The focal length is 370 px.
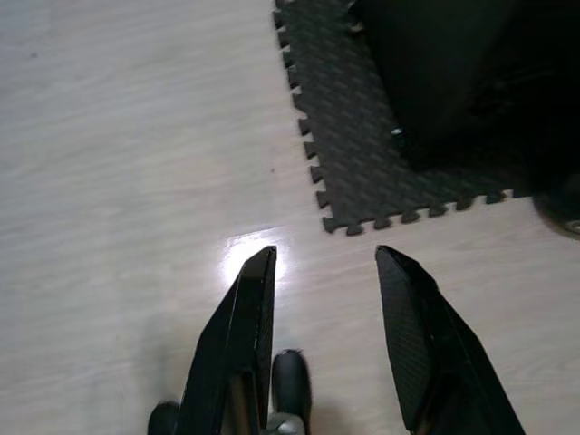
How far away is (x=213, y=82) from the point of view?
863 mm

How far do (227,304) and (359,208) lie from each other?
65.1cm

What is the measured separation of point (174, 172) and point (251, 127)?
0.20m

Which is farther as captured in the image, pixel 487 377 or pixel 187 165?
pixel 187 165

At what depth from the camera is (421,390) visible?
0.245 ft

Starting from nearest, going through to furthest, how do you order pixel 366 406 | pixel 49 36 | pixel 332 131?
pixel 366 406 → pixel 332 131 → pixel 49 36

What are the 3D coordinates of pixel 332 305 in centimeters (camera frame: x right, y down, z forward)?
(7.9, 16.7, 67.3)

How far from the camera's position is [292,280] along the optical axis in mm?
697

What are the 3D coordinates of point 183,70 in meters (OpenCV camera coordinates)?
(-0.254, -0.348, 0.884)

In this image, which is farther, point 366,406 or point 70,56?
point 70,56

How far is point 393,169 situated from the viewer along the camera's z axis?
73.3cm

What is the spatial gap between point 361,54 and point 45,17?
33.44 inches

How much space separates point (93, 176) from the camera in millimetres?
853

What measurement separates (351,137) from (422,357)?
0.72 meters

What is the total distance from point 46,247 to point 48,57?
1.641 ft

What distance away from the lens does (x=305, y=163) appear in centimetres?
76.6

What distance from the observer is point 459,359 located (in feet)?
0.23

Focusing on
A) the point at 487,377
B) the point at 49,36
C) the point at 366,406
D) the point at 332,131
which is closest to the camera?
the point at 487,377

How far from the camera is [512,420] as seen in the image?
0.06m

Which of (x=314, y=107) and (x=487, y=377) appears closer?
(x=487, y=377)

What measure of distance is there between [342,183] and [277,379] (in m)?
0.38

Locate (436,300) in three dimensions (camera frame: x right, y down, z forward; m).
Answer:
(0.033, 0.019, 0.082)

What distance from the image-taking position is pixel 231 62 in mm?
871
